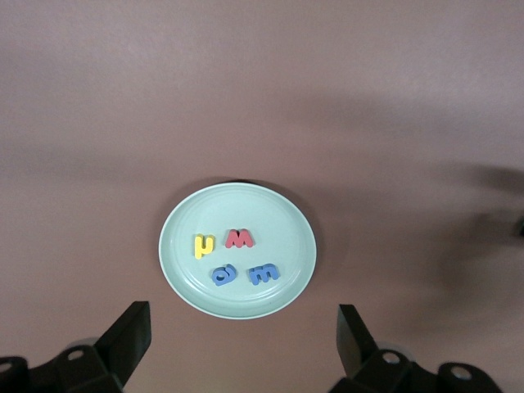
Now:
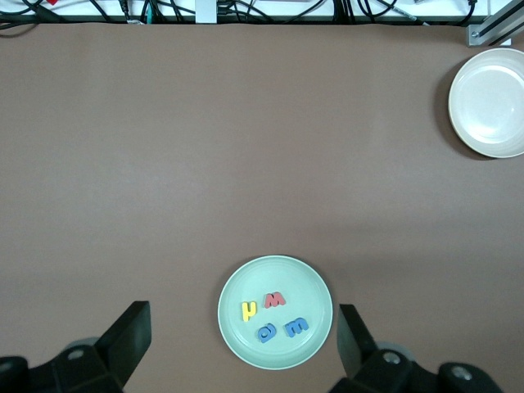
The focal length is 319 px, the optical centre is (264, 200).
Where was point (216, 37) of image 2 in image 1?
out of view
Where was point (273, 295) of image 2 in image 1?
[238, 232]
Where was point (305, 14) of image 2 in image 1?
out of view
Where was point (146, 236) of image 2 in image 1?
[55, 123]
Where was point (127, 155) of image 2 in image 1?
out of view
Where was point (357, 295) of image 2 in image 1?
[351, 248]
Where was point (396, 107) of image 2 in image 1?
out of view
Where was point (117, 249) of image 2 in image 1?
[11, 136]
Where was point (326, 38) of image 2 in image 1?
out of view
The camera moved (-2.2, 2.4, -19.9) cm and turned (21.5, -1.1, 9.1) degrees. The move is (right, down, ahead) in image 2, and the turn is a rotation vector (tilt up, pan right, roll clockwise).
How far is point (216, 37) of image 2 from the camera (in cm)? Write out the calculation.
Same point in image 1: out of view, so can't triangulate
Depth by eye ≈ 57.7 cm
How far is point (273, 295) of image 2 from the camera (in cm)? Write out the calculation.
Same point in image 1: (238, 232)
Lens distortion: small
Without the rotation = (238, 232) rotated by (-21.5, 1.1, -9.1) degrees = (258, 367)
Disparity in y = 367 − 295 = 72 px
Pixels from centre = 367 − 200 = 167 px
Depth = (focal length × move down − pixels from centre × move ahead) / disparity = (319 × 2.4 − 167 × (-19.9)) / 72 = (765.6 − (-3323.3)) / 72 = 4088.9 / 72 = 56.8 cm
